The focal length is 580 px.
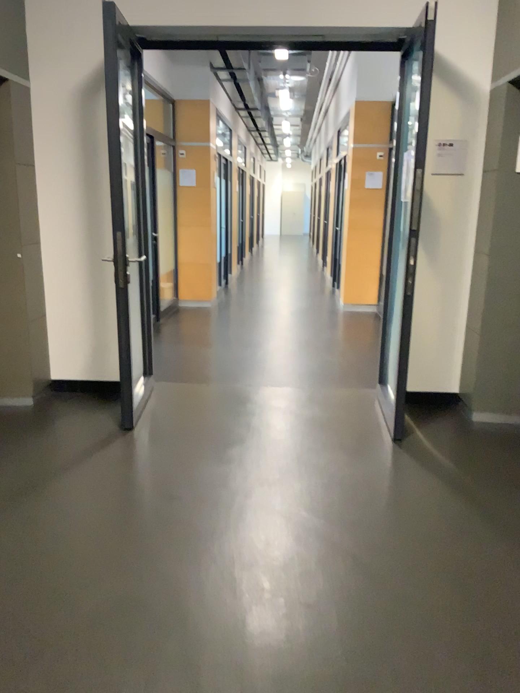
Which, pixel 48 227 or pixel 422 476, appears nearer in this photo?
pixel 422 476

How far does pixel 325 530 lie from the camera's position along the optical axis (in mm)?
2549

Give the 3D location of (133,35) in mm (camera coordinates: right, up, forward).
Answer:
(-849, 2047, 3846)

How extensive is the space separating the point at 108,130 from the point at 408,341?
2398 millimetres

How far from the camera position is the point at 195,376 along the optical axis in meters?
4.64

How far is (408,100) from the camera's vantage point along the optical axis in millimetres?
3721

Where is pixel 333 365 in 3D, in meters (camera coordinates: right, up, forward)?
(0.61, -0.18, 4.96)

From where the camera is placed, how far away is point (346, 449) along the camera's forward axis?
3393 mm

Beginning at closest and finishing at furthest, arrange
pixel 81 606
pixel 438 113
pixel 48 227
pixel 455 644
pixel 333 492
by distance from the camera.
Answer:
1. pixel 455 644
2. pixel 81 606
3. pixel 333 492
4. pixel 438 113
5. pixel 48 227

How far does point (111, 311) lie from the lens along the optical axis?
4.11 meters

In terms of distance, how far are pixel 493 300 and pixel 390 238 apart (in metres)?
0.85

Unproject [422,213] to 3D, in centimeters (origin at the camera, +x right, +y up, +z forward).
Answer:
(109, 88, 391)

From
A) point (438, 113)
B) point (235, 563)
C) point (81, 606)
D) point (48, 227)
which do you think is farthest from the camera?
point (48, 227)

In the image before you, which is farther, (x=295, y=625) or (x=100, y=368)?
(x=100, y=368)

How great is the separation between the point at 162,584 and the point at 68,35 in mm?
3372

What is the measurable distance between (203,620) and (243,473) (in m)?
1.11

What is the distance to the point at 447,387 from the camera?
13.5 feet

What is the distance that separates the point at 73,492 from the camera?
2830mm

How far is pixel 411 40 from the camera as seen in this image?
3.45m

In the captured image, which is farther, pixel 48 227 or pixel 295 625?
pixel 48 227

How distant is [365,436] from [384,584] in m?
1.45

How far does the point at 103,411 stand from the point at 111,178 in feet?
5.13

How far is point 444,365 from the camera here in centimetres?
407
